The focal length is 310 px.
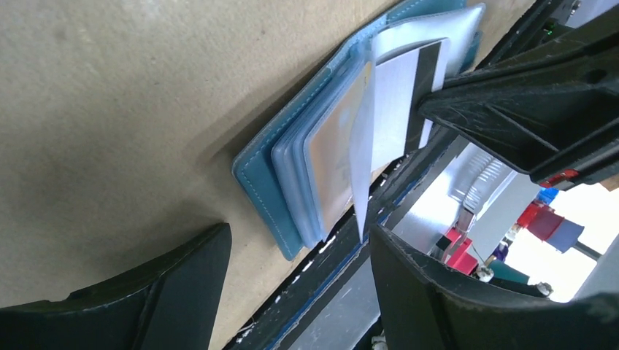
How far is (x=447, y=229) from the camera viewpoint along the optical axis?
0.735 metres

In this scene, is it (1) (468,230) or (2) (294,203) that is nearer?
(2) (294,203)

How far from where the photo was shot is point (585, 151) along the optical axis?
0.536 feet

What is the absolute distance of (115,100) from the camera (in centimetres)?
8.5

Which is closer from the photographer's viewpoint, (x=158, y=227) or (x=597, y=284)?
(x=158, y=227)

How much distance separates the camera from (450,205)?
0.593 metres

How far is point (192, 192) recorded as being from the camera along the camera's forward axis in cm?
12.3

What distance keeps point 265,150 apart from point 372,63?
6.5 cm

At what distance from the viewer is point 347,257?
29.7 cm

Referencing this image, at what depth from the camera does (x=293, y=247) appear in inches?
7.19

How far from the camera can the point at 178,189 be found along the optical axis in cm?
11.7

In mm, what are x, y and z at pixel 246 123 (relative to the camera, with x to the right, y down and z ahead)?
(-27, -21, 124)

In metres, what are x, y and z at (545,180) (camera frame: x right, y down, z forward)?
(0.137, 0.002, 0.184)

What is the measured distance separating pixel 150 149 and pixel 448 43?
151mm

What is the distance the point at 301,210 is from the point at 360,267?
22.4 cm

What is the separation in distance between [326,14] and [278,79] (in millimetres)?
31

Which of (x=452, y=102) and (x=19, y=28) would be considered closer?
(x=19, y=28)
